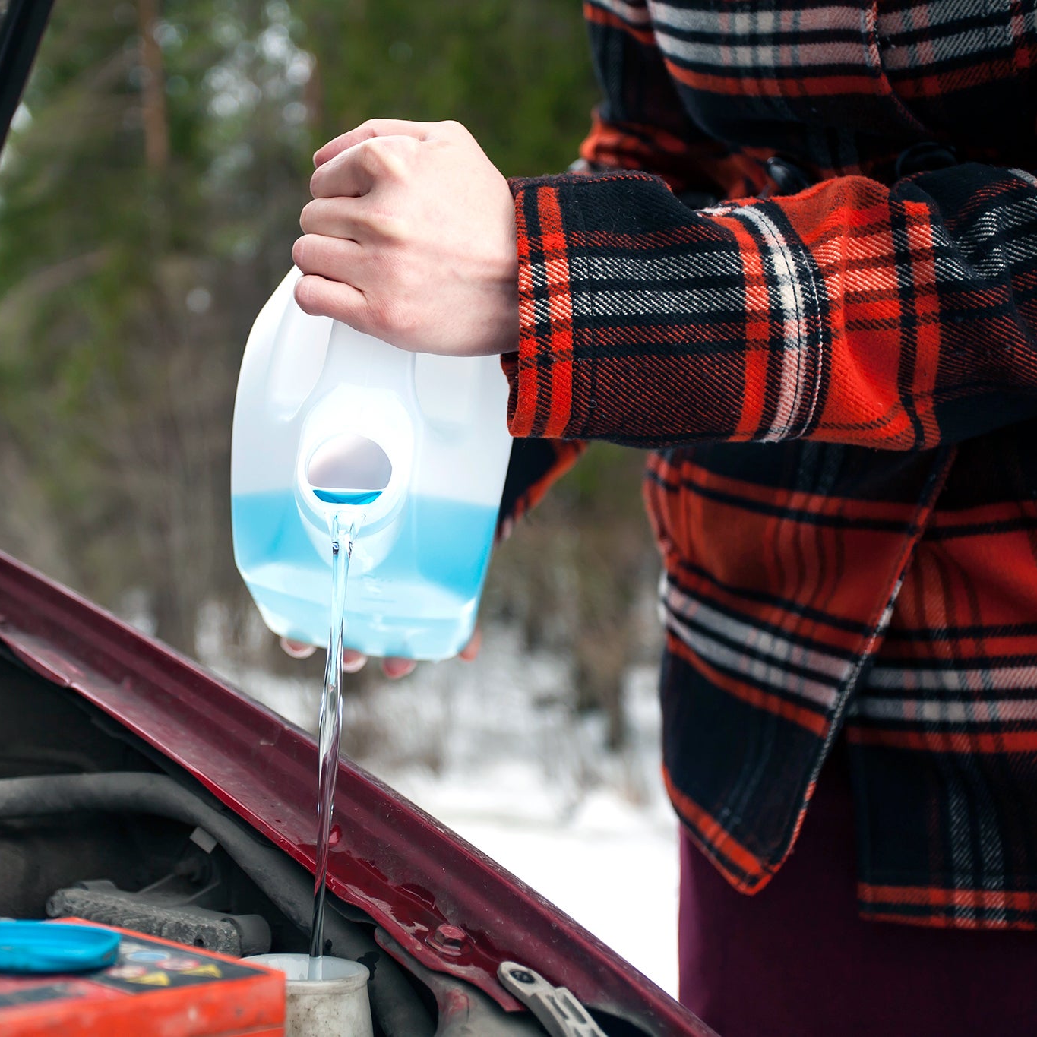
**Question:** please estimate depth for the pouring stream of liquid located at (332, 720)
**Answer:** The range from the camera to the pouring stream of liquid located at (332, 720) is 61.5 centimetres.

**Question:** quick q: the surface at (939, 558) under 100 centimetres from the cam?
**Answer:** yes

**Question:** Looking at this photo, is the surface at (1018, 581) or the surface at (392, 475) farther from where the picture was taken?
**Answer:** When the surface at (1018, 581) and the surface at (392, 475) are compared by camera distance, the farther is the surface at (392, 475).

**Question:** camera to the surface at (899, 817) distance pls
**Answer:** Seen from the camera, the surface at (899, 817) lies at a depth of 66.0 centimetres.

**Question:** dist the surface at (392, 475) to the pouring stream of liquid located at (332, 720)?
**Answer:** In the real scene, the surface at (392, 475) and the pouring stream of liquid located at (332, 720) are separated by 14.6 centimetres, point to point.

